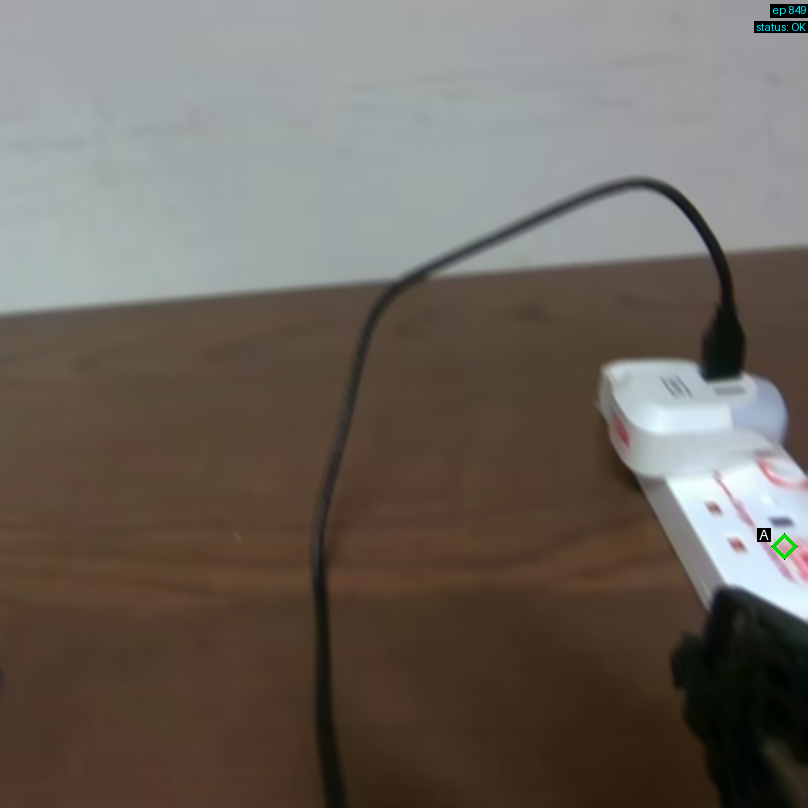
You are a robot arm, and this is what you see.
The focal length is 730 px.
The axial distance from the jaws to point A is 16.4 cm.
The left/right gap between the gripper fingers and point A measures 18.3 cm to the right.
